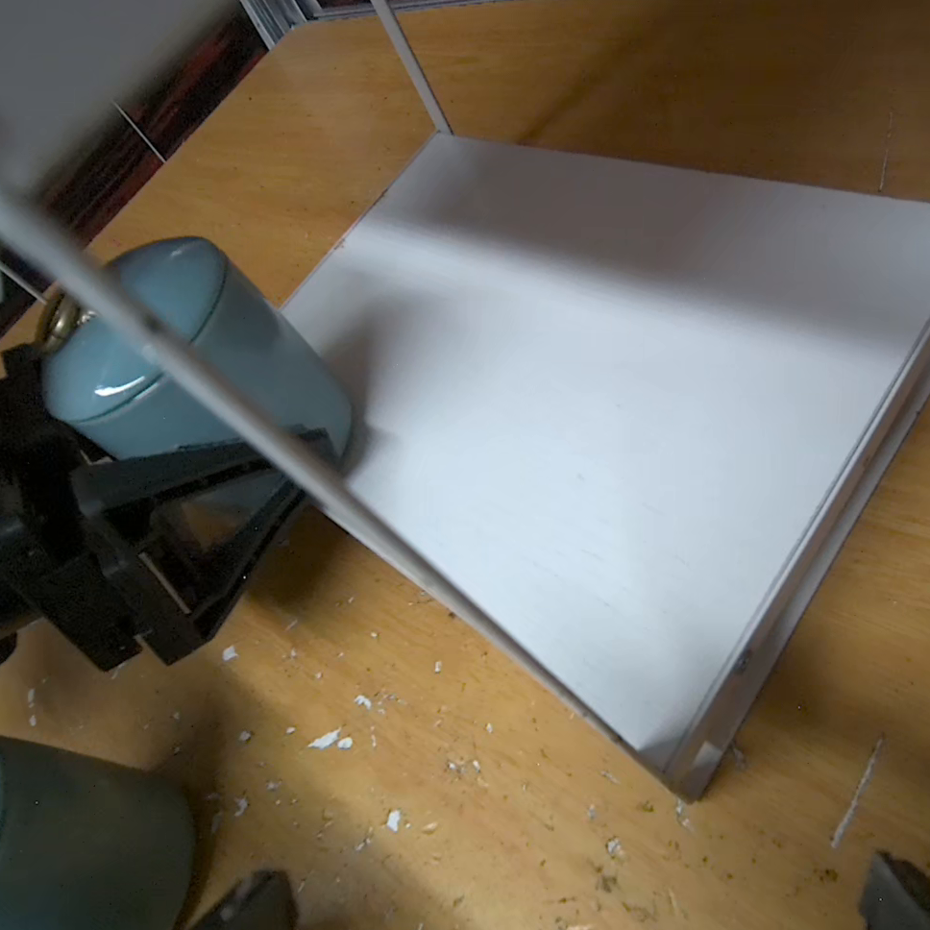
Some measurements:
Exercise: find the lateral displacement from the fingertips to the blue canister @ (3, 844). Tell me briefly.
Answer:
164 millimeters to the left, approximately.
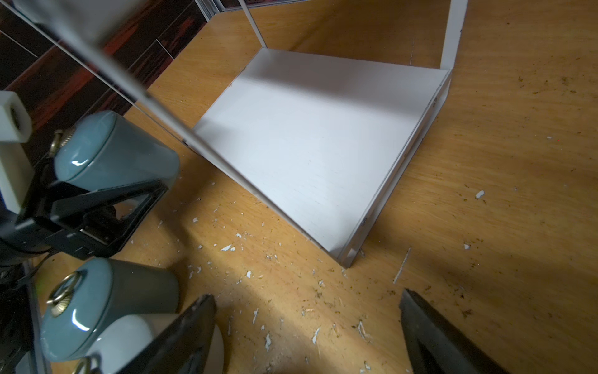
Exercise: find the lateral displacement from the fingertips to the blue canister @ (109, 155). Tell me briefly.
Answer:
176 millimeters to the left, approximately.
